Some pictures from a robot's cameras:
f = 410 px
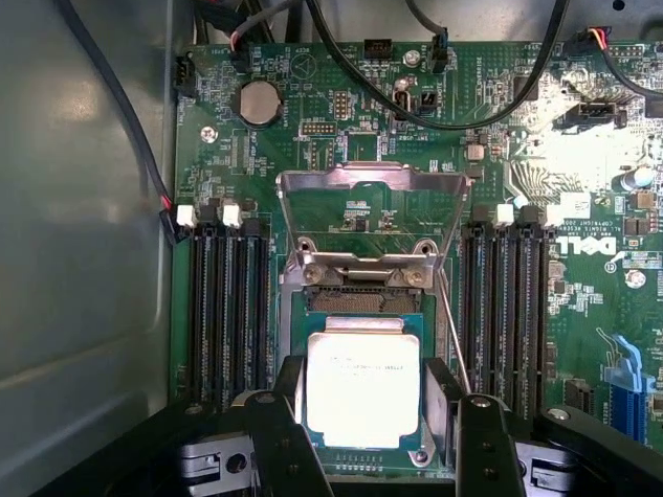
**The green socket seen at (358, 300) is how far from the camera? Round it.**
7 inches

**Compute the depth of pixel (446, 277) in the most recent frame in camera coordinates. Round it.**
7 inches

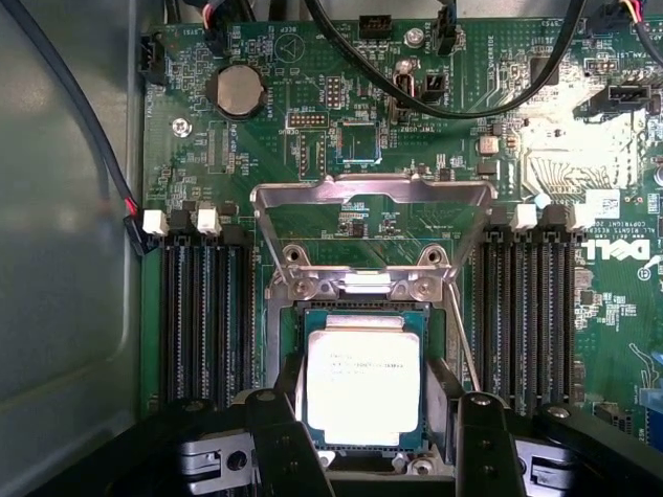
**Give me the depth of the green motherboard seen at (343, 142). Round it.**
7 inches

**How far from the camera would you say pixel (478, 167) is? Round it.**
6 inches

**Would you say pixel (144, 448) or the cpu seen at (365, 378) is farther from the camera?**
the cpu seen at (365, 378)

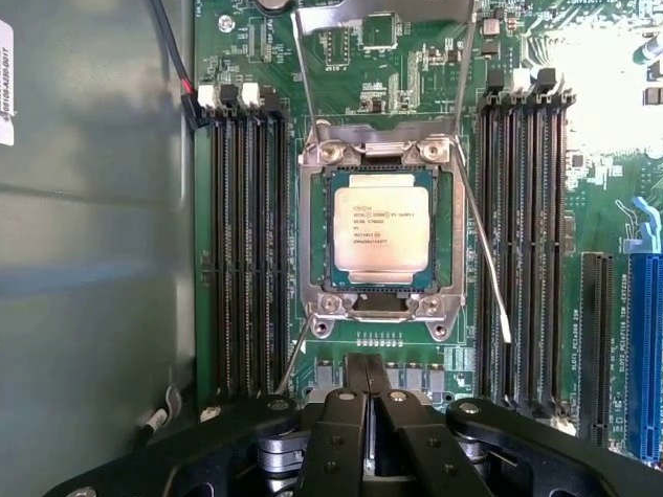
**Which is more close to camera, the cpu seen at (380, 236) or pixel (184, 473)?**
pixel (184, 473)

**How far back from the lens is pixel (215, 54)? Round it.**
8 inches

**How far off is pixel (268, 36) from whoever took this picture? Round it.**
8 inches

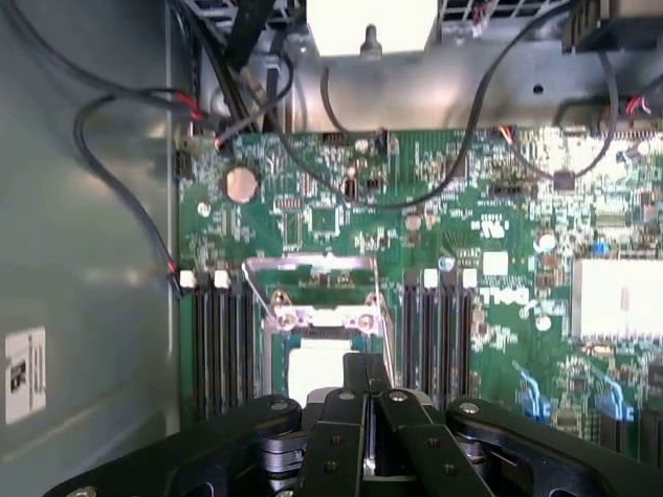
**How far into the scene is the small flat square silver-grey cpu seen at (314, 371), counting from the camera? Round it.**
9 inches

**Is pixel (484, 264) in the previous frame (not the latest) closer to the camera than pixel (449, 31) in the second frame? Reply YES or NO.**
NO

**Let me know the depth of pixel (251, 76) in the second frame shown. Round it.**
6 inches

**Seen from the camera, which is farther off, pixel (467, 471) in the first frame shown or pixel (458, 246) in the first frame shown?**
pixel (458, 246) in the first frame shown

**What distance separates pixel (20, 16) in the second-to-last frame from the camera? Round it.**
4 inches

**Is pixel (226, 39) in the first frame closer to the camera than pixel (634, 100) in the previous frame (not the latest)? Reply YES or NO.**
NO

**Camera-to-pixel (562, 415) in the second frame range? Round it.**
4 inches

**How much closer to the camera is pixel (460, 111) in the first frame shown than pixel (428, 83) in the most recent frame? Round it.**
2 inches

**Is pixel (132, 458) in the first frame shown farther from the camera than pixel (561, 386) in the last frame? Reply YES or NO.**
NO

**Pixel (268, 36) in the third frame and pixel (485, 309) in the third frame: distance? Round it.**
6 inches

